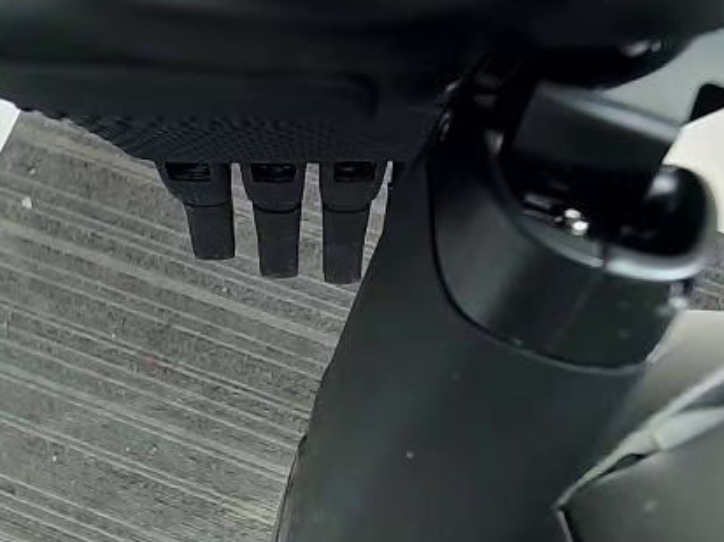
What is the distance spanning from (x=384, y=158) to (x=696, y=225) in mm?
40

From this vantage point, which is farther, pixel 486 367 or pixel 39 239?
pixel 39 239

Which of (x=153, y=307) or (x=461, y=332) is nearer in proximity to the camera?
(x=461, y=332)

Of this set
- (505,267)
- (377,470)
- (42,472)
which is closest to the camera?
(505,267)

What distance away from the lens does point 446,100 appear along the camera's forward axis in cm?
6.6

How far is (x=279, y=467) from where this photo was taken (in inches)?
20.68

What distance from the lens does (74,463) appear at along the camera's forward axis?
502 millimetres

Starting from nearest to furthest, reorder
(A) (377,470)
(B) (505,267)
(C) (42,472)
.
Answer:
(B) (505,267) < (A) (377,470) < (C) (42,472)

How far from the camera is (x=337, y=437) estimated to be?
93 mm

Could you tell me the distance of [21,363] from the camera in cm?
51.3

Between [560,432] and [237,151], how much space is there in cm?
6.1

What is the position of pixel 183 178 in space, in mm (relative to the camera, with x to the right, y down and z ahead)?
(-40, -21, 114)

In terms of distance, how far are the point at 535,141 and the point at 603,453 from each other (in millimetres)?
46

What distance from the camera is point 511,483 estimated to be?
3.20 inches

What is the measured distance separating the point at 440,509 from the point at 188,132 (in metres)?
0.07

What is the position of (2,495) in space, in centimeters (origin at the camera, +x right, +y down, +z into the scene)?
(-34.6, 21.6, 48.9)

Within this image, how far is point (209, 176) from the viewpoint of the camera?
11.7cm

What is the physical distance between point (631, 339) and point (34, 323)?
590 millimetres

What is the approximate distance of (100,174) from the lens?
1.858 feet

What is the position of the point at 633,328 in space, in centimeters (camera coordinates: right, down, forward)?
(3.1, 0.7, 6.4)

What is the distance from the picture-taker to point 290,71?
58 millimetres

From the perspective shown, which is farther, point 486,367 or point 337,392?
point 337,392
